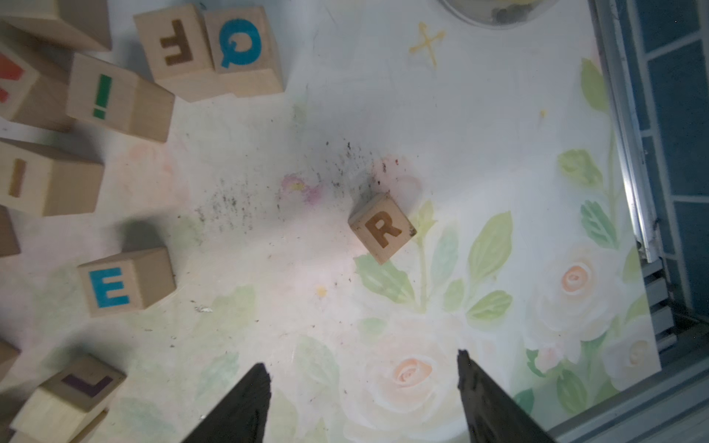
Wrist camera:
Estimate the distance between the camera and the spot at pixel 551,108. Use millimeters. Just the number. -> 182
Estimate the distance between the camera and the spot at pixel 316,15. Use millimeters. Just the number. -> 156
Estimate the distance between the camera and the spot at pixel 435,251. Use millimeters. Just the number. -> 187
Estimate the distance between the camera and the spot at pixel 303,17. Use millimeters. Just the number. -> 155
